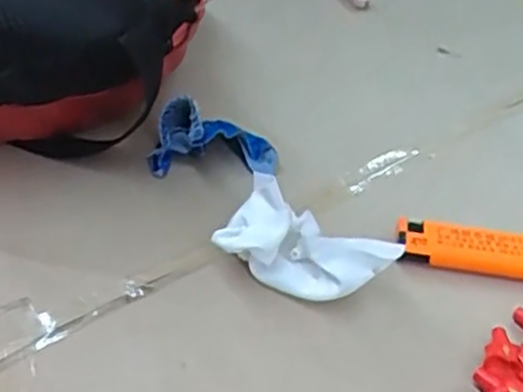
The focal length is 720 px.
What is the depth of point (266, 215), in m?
0.346
